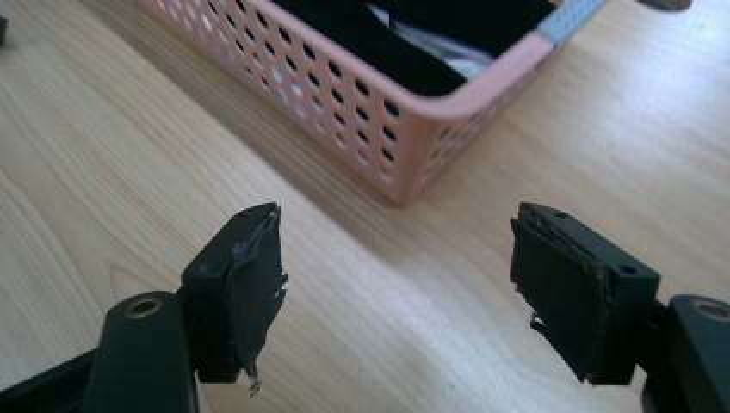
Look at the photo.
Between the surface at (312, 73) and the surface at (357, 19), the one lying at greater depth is the surface at (357, 19).
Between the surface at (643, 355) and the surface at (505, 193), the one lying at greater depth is the surface at (505, 193).
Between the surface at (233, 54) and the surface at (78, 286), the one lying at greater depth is the surface at (233, 54).
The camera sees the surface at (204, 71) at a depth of 25 centimeters.
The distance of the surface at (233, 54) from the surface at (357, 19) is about 8 centimeters.
